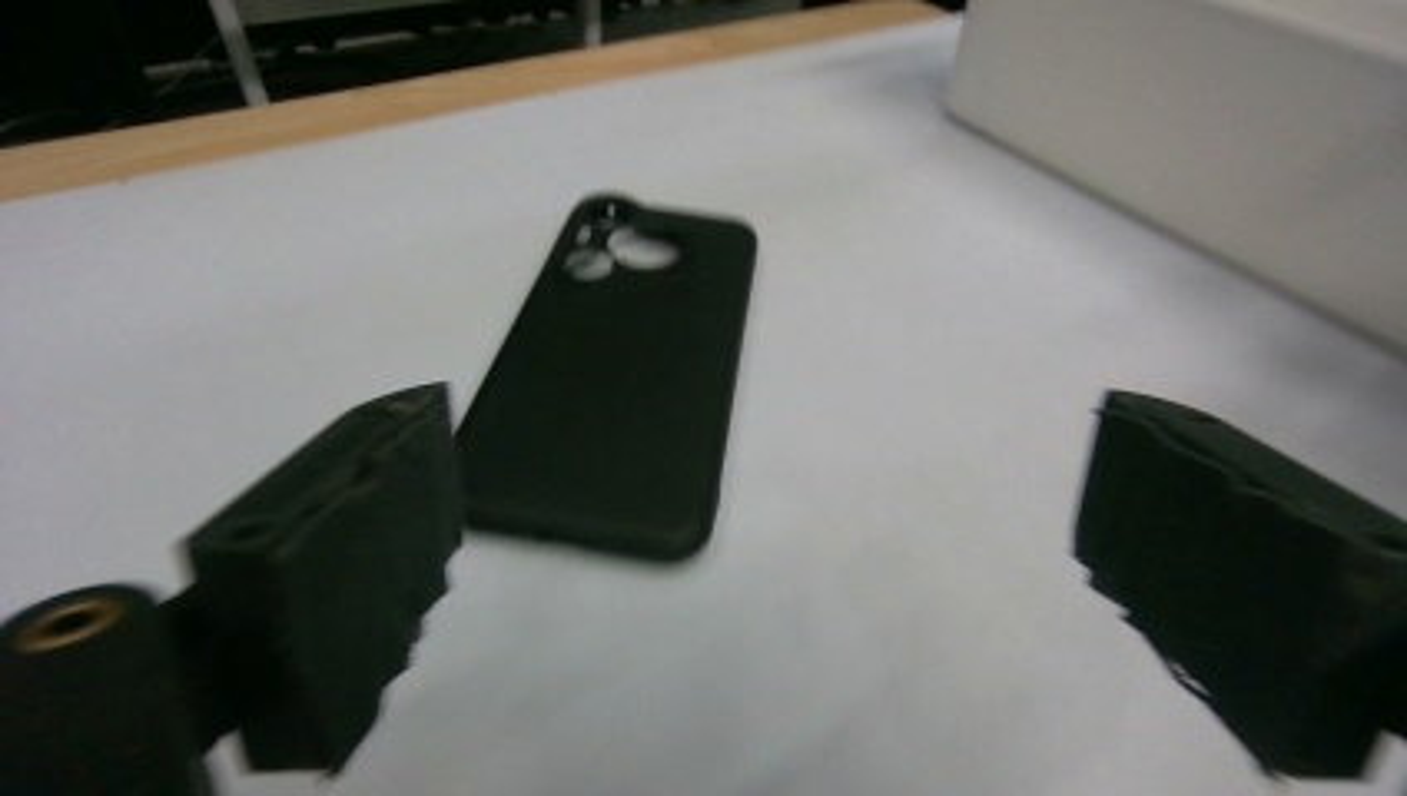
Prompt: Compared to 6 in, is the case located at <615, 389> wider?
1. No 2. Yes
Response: 1

